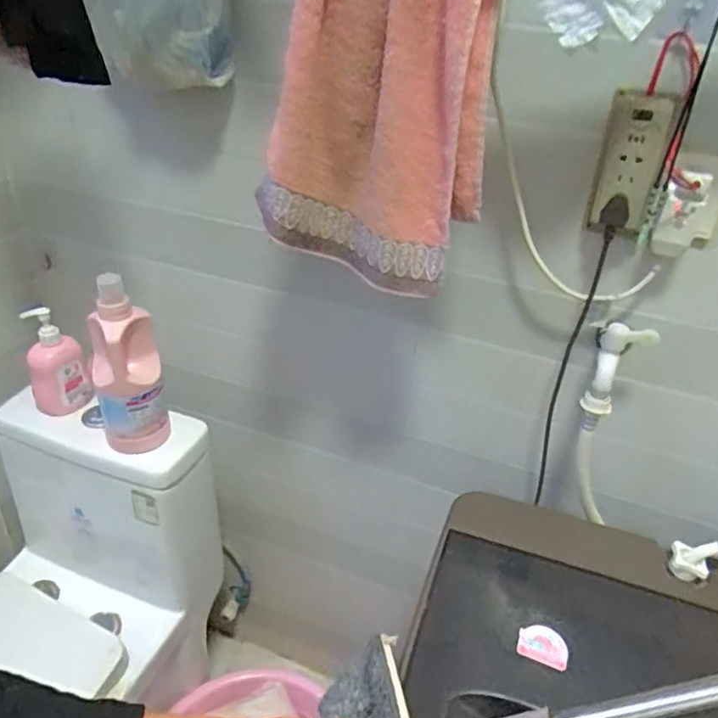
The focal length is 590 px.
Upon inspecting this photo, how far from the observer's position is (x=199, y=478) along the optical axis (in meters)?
1.181

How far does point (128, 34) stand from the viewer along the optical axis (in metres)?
0.741

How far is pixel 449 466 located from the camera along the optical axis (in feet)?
3.274

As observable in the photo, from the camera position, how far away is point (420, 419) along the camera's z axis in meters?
0.972

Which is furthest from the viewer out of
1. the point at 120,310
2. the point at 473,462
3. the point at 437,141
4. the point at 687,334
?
the point at 473,462

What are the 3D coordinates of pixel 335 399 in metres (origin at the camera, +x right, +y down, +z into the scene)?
(-0.040, 0.069, 1.005)

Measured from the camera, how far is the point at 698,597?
646 millimetres

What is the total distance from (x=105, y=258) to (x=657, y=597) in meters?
0.990

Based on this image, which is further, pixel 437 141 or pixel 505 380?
pixel 505 380

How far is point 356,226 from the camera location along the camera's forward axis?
666mm

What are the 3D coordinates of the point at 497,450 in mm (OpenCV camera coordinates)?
(223, 147, 944)

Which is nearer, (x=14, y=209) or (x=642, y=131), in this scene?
(x=642, y=131)

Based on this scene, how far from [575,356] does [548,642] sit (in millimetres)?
367

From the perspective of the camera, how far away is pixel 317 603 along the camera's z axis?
1299mm

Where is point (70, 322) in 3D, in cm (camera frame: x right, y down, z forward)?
(-56.2, -7.0, 115.9)

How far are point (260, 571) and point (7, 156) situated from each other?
3.122 ft

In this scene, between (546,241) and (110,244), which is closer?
(546,241)

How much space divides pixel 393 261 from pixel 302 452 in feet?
1.789

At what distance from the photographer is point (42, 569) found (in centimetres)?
109.3

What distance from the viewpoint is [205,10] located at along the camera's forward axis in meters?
0.671

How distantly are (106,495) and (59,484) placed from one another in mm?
104

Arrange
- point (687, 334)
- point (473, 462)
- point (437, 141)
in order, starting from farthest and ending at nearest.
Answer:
point (473, 462) → point (687, 334) → point (437, 141)

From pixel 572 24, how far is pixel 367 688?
2.014ft
